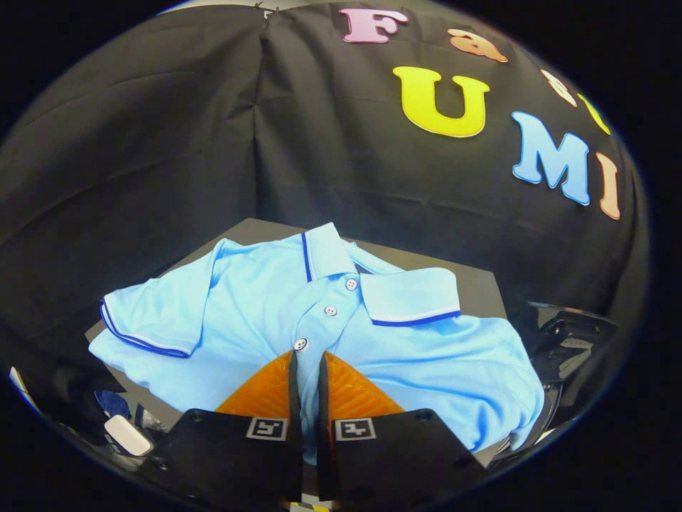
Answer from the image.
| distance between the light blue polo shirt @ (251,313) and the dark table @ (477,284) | 25.4cm |
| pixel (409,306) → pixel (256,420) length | 15.1cm |
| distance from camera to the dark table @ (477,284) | 25.0cm |
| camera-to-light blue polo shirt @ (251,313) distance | 17.2cm |
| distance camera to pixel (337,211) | 80.5cm |
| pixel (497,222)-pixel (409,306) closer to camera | Pixel (409,306) |
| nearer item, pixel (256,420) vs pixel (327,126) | Pixel (256,420) |
